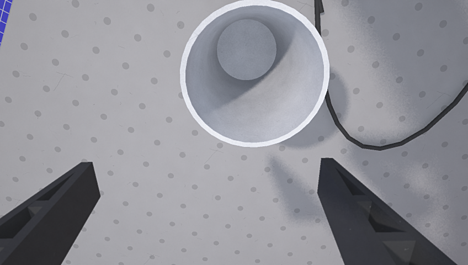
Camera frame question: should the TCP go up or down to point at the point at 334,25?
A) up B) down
A
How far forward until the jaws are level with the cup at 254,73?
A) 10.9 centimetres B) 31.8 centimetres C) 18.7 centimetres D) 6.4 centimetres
C
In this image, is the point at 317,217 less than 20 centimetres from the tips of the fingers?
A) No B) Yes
A
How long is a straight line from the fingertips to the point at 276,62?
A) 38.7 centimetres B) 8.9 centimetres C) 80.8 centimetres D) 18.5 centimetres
D
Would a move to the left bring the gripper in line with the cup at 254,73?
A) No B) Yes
A
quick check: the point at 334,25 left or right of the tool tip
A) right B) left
A
